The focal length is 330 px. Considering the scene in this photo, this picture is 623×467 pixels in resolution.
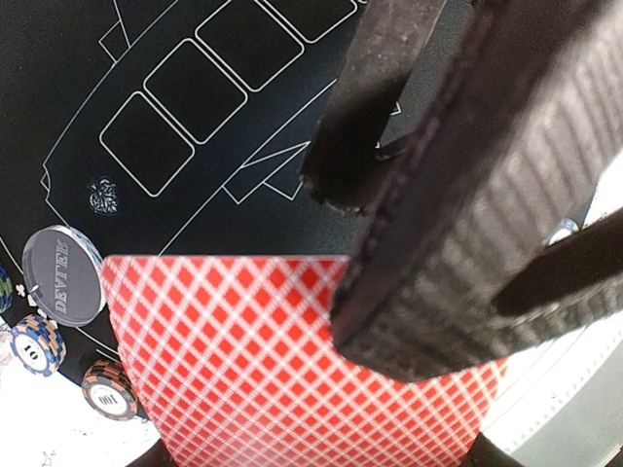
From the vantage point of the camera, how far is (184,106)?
0.138m

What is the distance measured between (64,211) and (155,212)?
0.058 metres

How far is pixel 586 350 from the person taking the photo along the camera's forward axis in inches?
9.08

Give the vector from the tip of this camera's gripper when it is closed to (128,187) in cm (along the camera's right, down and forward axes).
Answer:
(-9.6, -8.0, 5.2)

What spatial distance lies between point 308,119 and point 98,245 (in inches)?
5.08

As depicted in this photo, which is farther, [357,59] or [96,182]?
[96,182]

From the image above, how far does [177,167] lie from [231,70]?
0.053 meters

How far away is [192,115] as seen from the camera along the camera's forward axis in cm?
14.0

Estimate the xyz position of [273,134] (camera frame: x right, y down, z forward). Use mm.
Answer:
(-21, -49, 147)

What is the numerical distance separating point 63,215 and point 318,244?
14.3 centimetres

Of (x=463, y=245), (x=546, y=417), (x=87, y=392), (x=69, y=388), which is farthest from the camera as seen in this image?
(x=546, y=417)

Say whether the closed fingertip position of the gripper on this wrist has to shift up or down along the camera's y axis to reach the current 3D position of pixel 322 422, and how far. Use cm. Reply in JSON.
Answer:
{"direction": "up", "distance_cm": 1.8}

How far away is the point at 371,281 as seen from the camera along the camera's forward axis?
0.030 m

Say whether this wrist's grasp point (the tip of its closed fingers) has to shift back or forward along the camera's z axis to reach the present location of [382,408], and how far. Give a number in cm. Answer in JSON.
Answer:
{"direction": "back", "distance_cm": 3.7}

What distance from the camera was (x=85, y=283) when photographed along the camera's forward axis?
0.486 feet

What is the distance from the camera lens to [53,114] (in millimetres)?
128

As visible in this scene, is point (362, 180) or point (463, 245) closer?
point (463, 245)

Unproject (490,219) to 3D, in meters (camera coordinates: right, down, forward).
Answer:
(0.012, -0.001, 0.021)

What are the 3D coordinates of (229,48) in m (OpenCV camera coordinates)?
(-0.042, -0.090, 0.133)

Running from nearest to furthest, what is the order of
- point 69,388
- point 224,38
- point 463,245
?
point 463,245
point 224,38
point 69,388

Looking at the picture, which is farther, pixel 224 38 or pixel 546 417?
pixel 546 417

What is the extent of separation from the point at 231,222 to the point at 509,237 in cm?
14.7

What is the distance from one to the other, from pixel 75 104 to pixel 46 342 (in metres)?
0.142

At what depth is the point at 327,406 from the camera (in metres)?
0.056

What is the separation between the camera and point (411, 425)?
0.057 m

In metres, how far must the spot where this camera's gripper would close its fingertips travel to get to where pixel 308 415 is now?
0.041

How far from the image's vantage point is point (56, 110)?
12.8 centimetres
